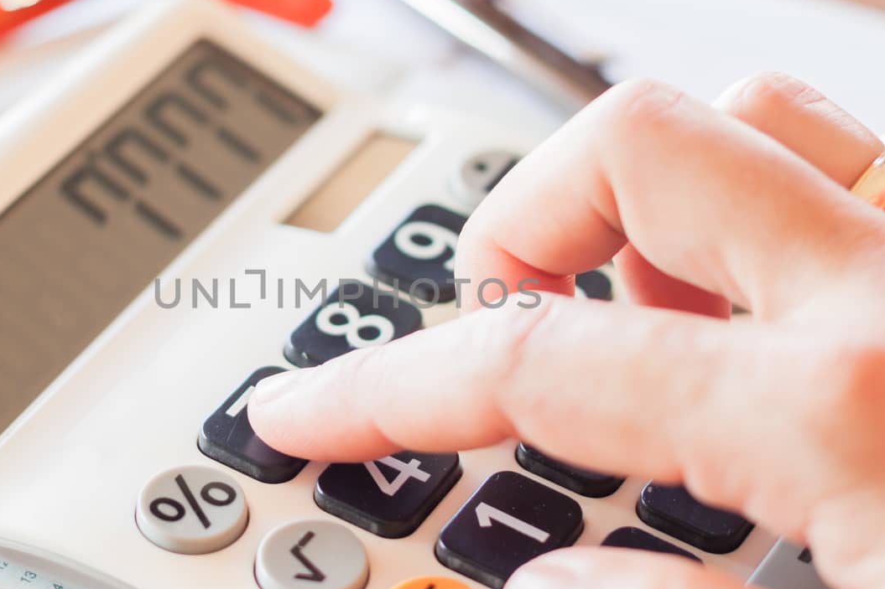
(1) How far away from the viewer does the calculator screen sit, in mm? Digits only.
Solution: 229
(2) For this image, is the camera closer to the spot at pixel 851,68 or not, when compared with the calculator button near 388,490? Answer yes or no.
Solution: no
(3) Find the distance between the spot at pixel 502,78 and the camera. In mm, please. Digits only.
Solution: 282
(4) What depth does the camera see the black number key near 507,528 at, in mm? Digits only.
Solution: 195
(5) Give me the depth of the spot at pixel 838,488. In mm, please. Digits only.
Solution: 165
